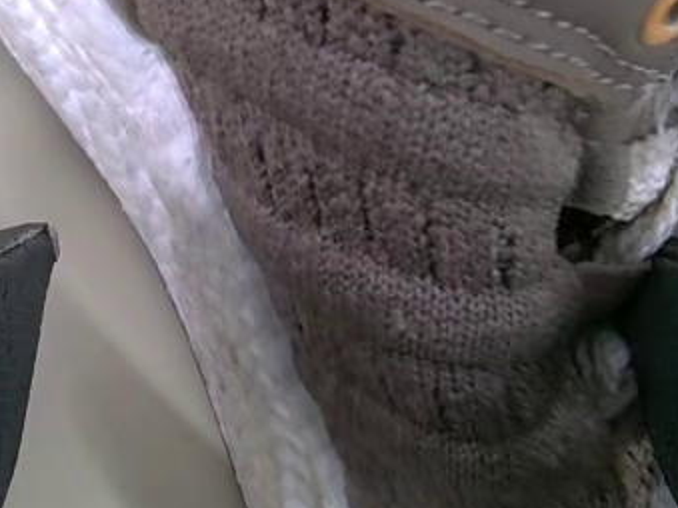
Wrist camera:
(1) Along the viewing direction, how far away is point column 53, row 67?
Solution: 10.3 cm.
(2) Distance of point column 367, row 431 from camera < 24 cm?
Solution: Yep.
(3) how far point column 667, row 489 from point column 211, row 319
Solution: 6.1 cm.
